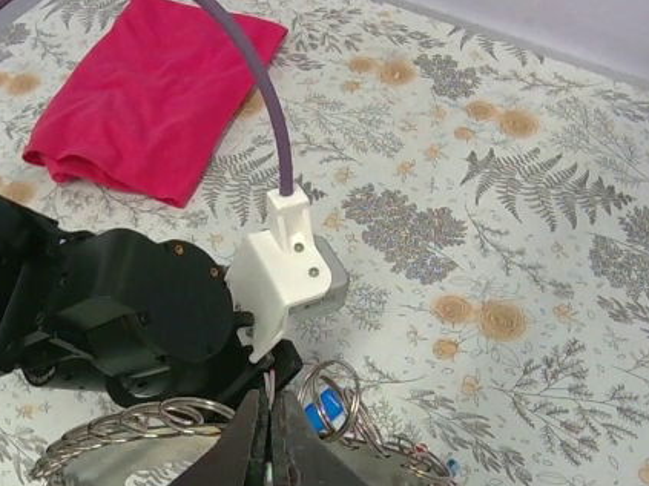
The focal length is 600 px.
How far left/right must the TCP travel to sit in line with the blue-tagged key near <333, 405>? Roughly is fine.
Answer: Right: 5 centimeters
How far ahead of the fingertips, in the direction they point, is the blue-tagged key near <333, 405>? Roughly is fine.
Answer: Around 17 centimeters
